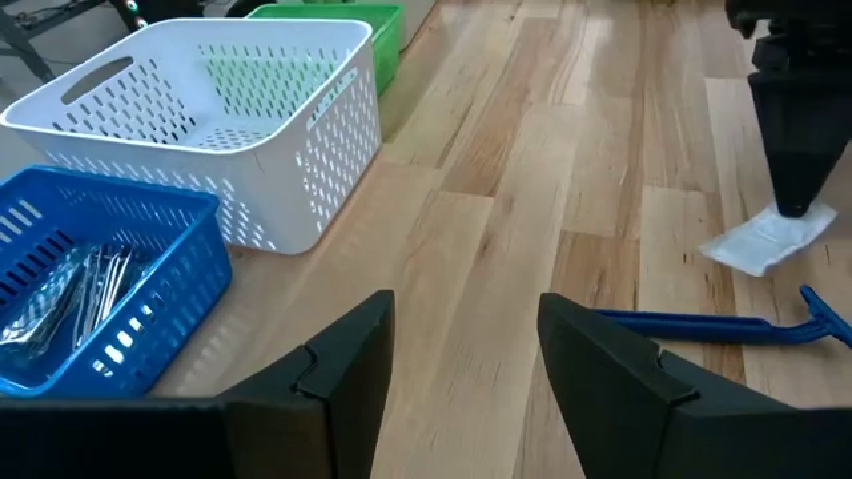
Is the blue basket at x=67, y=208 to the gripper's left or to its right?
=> left
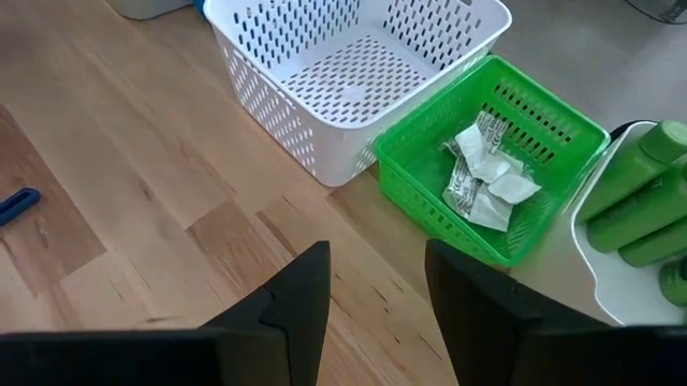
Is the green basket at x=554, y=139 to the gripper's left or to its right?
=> right
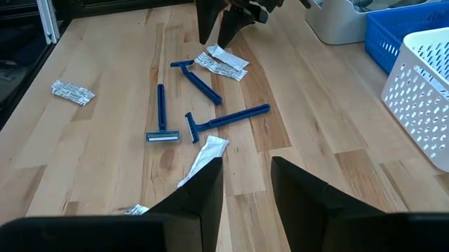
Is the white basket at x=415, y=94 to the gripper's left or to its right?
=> right
